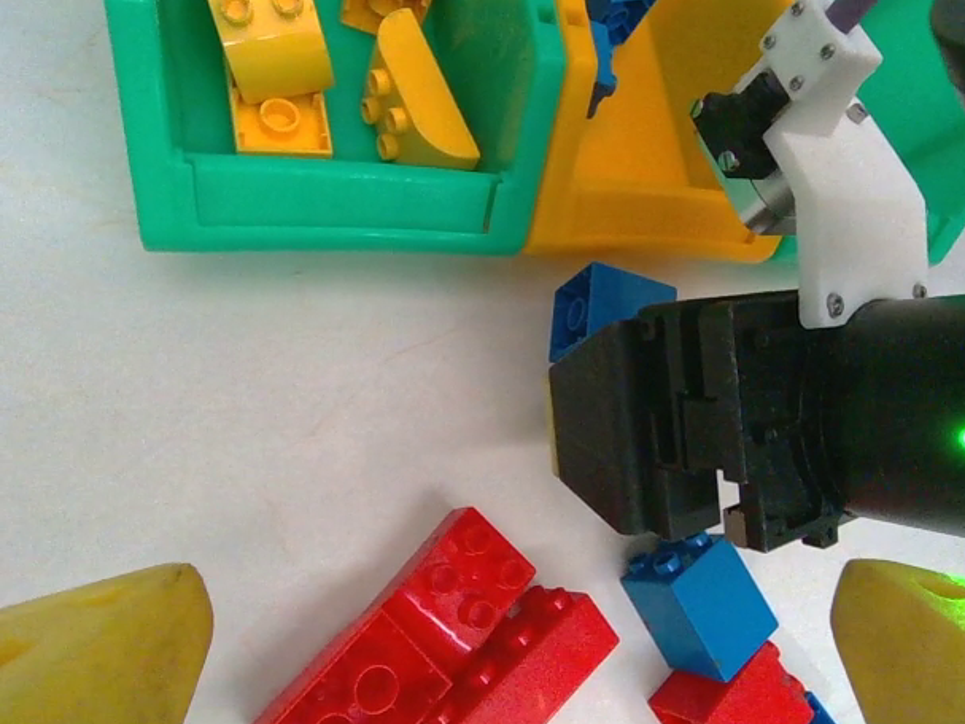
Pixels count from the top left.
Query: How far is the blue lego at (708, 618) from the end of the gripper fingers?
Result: approximately 0.145 meters
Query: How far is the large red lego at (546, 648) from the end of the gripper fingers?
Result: approximately 0.107 meters
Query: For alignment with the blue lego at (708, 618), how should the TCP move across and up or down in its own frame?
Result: right 0.065 meters, down 0.098 meters
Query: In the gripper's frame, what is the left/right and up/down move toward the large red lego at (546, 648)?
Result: right 0.009 meters, down 0.086 meters
